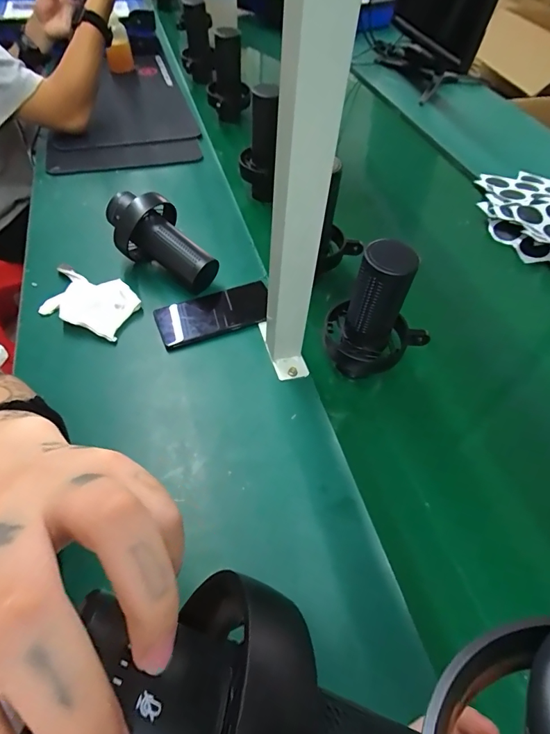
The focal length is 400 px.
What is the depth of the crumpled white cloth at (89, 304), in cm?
55.1
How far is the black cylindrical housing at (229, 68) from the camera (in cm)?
87.1
